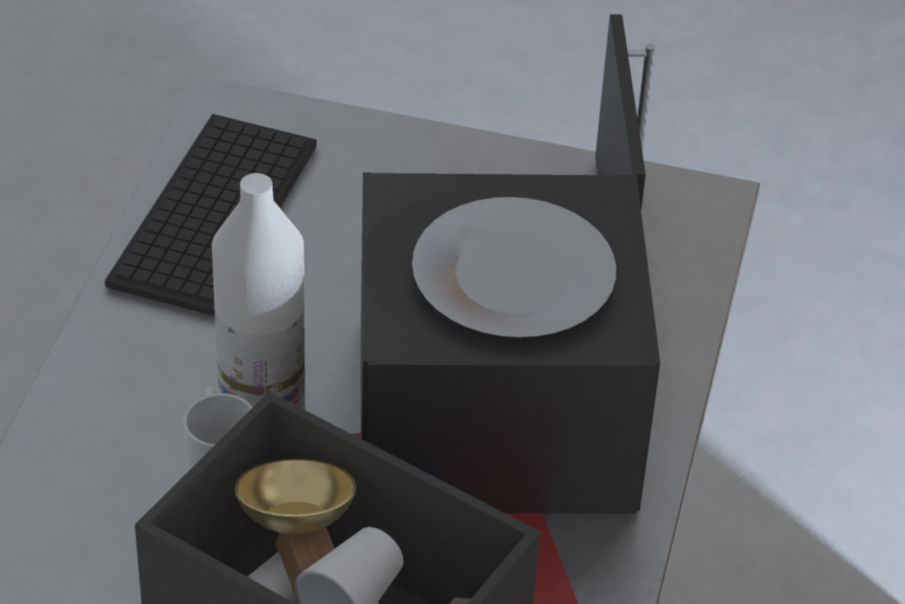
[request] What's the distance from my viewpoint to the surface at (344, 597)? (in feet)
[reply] 7.0
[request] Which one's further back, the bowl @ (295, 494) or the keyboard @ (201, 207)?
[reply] keyboard
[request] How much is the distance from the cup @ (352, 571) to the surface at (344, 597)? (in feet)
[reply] 0.2
